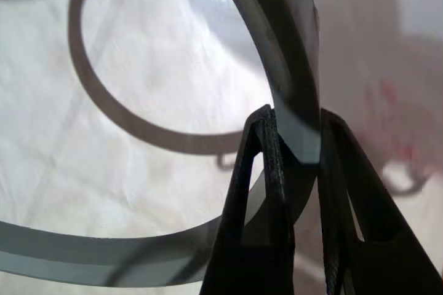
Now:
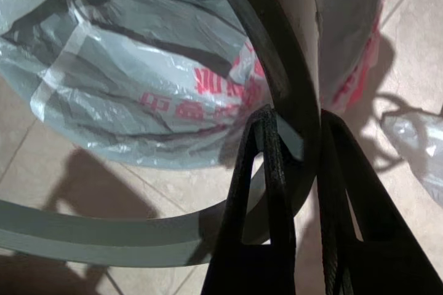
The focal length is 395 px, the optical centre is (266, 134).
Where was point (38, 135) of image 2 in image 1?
out of view
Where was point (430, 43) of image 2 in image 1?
out of view
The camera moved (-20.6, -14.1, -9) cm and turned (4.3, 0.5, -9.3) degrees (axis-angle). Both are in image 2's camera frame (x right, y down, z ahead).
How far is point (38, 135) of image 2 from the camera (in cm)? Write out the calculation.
Same point in image 1: out of view, so can't triangulate
Depth by eye ≈ 55.9 cm
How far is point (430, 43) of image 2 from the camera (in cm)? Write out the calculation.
Same point in image 1: out of view, so can't triangulate
Depth by eye ≈ 46.3 cm
